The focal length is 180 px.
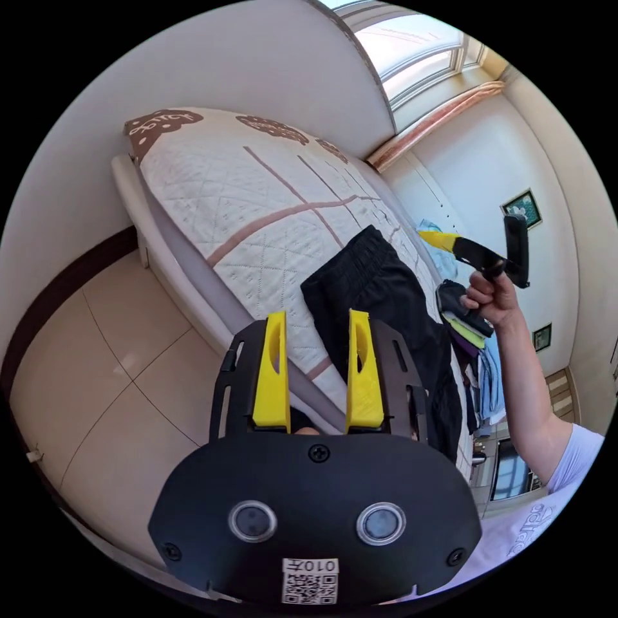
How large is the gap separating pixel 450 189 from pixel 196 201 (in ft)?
10.138

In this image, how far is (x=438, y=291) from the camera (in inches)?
39.40

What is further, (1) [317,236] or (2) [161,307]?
(2) [161,307]

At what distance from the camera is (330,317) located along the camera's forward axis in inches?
10.49

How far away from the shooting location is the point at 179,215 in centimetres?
21.0

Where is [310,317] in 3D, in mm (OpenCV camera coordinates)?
(0, 4, 269)

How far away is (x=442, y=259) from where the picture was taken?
6.260 feet

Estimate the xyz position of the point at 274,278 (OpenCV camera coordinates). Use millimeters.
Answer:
(-51, -52, 251)

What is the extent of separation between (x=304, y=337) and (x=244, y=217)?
203 mm

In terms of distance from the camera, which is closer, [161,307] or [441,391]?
[441,391]

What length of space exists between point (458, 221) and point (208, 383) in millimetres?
3350

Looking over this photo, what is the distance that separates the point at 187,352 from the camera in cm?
72.8

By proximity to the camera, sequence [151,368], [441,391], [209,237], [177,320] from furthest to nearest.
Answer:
[177,320]
[151,368]
[441,391]
[209,237]

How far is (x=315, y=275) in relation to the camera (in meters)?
0.264

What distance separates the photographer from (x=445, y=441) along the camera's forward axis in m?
0.363

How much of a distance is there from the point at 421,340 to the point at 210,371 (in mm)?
869

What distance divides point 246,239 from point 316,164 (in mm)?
517

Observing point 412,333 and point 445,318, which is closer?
point 412,333

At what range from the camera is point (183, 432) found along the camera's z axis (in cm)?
59.1

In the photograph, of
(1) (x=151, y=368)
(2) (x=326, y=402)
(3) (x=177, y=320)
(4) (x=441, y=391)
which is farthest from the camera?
(3) (x=177, y=320)

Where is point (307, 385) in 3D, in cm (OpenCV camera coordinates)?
(-0.5, 12.0, 29.2)

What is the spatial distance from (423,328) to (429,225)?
2.517m

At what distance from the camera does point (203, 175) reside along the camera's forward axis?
0.214 m
